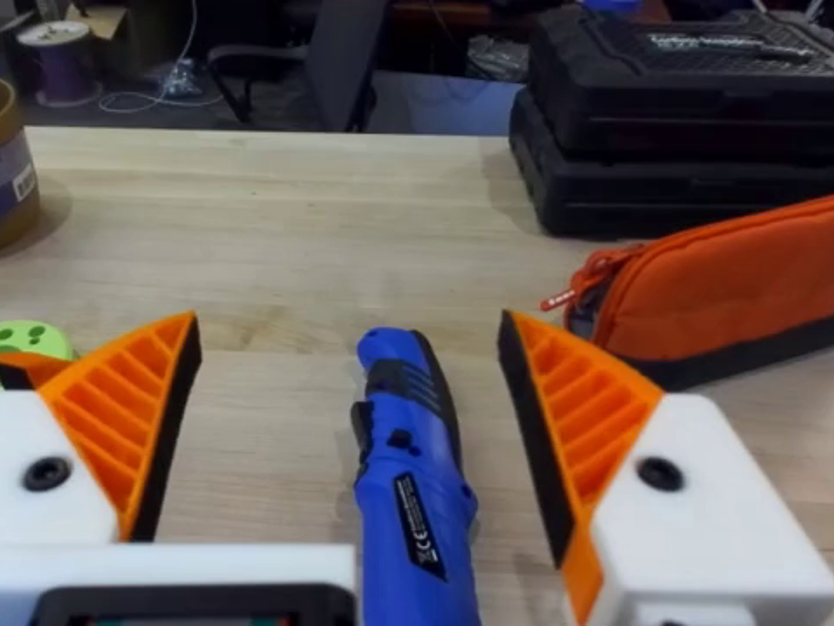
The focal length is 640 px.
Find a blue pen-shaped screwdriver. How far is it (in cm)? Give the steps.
Location: (403, 459)
Edges: (356, 479), (463, 474)
Apparent span = sqrt((463 - 356)^2 + (479 - 474)^2) = 107 px
Physical span ≈ 5.0 cm
Depth = focal length * physical span / apparent span = 640 * 5.0 / 107 = 29.9 cm
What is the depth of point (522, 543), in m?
0.305
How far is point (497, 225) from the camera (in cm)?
51.2
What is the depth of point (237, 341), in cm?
41.0
